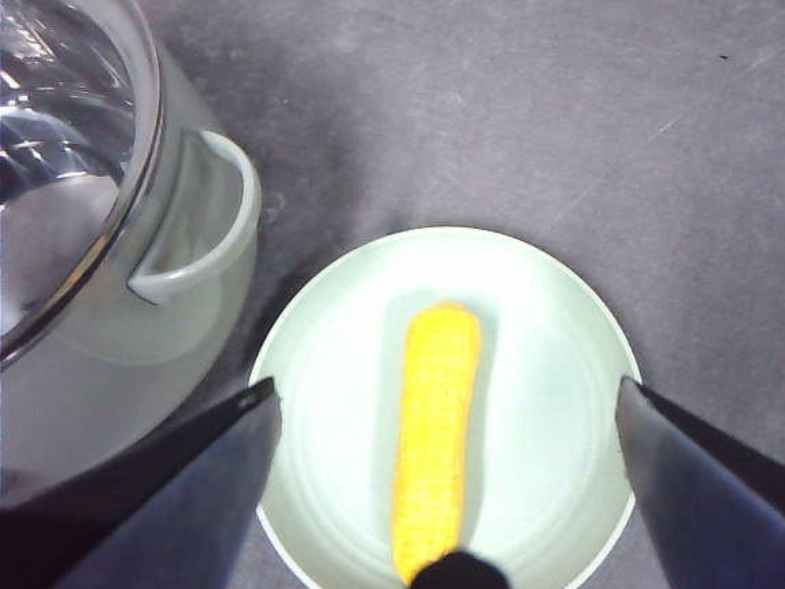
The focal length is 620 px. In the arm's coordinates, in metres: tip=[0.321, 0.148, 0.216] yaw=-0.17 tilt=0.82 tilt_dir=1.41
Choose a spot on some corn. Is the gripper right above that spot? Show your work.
Corn: pixel (436, 432)
Going straight down, the gripper lands at: (447, 487)
Offset right in the picture ≈ -0.005 m
Offset up in the picture ≈ 0.024 m
Picture right, in the arm's axes = (cos(yaw), sin(yaw)) = (cos(-0.17), sin(-0.17)) = (0.986, -0.169)
Picture up, in the arm's axes = (-sin(yaw), cos(yaw)) = (0.169, 0.986)
Move = offset right * picture right + offset up * picture up = -0.005 * (0.986, -0.169) + 0.024 * (0.169, 0.986) = (-0.001, 0.025) m
Goal = tip + move = (0.321, 0.148) + (-0.001, 0.025) = (0.320, 0.173) m
Length of the move = sqrt((-0.001)^2 + 0.025^2) = 0.025 m
Lined up (within 0.02 m)? 0.025 >= 0.02, so no
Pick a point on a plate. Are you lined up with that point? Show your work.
Plate: pixel (562, 344)
Going straight down, the gripper lands at: (447, 487)
Offset right in the picture ≈ 0.064 m
Offset up in the picture ≈ 0.078 m
Picture right, in the arm's axes = (cos(yaw), sin(yaw)) = (cos(-0.17), sin(-0.17)) = (0.986, -0.169)
Picture up, in the arm's axes = (-sin(yaw), cos(yaw)) = (0.169, 0.986)
Move = offset right * picture right + offset up * picture up = 0.064 * (0.986, -0.169) + 0.078 * (0.169, 0.986) = (0.076, 0.066) m
Goal = tip + move = (0.321, 0.148) + (0.076, 0.066) = (0.397, 0.214) m
Length of the move = sqrt(0.076^2 + 0.066^2) = 0.101 m
Lined up (within 0.02 m)? 0.101 >= 0.02, so no
